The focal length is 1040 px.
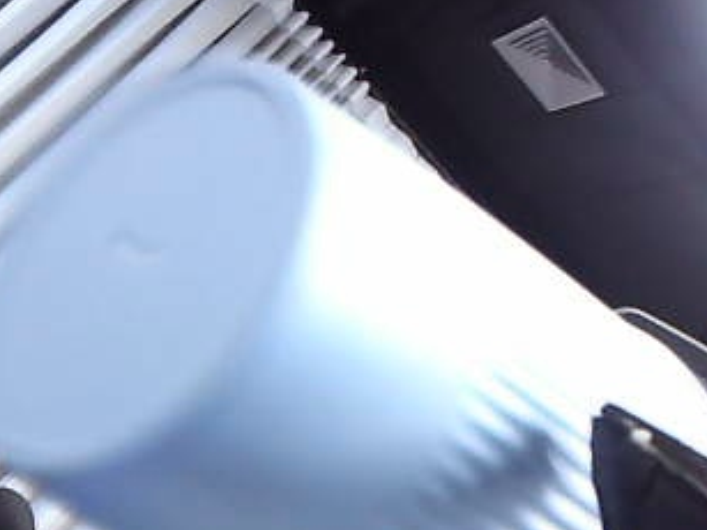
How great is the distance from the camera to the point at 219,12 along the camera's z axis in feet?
10.463

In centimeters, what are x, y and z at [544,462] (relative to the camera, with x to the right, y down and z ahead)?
(2.4, 2.5, 13.5)

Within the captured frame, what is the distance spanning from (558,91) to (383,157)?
3.405 metres

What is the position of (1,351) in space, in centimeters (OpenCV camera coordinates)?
(-4.6, 1.1, 13.4)

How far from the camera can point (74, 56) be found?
299.7 centimetres

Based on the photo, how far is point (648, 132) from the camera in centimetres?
326.7

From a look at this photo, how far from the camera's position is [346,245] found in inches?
4.83

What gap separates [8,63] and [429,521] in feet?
9.913

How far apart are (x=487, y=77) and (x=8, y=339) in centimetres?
360.1

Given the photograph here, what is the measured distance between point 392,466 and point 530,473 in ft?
0.065

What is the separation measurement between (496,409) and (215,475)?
3.6cm

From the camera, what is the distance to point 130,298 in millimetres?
127

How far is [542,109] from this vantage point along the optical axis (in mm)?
3552

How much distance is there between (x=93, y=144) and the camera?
14.9 centimetres

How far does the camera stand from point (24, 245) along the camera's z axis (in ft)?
0.468

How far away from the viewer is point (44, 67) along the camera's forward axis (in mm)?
2948

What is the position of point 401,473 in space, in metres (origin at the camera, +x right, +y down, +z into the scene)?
(0.006, 0.025, 0.126)
